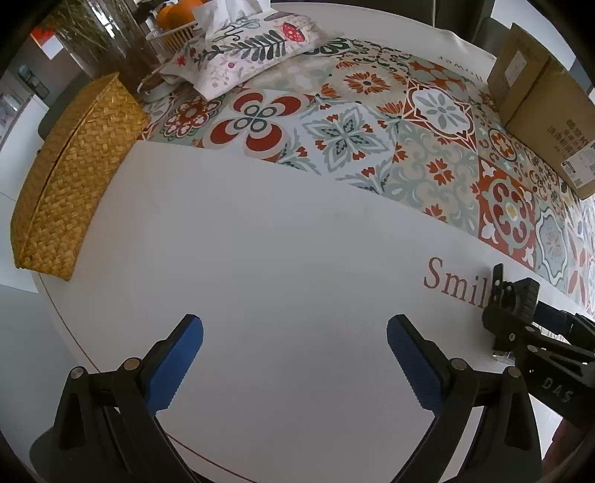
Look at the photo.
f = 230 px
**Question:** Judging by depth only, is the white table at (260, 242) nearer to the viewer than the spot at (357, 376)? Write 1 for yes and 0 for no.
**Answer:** 0

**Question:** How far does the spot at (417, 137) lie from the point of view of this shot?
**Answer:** around 17.7 centimeters

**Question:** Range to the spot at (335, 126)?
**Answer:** around 18.8 centimeters

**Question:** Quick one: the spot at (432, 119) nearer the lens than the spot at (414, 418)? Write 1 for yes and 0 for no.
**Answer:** 0

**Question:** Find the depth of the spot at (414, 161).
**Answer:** around 17.1 centimeters

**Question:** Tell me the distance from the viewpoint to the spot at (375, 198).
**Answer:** around 16.7 centimeters

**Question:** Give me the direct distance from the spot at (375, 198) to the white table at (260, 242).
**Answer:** around 9.5 centimeters

